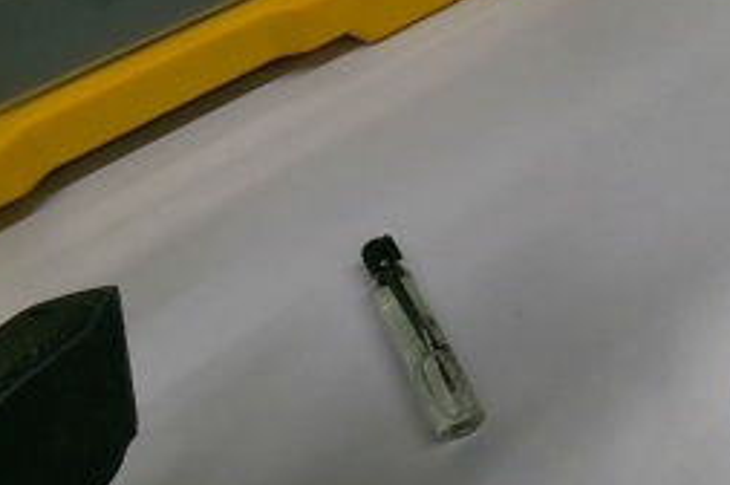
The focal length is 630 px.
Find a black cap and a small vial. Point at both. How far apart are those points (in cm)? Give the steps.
Black cap: pixel (379, 252), depth ~ 15.0 cm
Small vial: pixel (428, 356), depth ~ 13.6 cm
Offset across the image ~ 2.6 cm
Depth offset = 15.0 - 13.6 = 1.4 cm
Total distance = sqrt(offset across the image**2 + depth offset**2) = sqrt(2.6**2 + 1.4**2) = 3.0 cm
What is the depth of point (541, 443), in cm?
12.7
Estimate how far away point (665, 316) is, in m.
0.142
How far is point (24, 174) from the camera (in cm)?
16.7
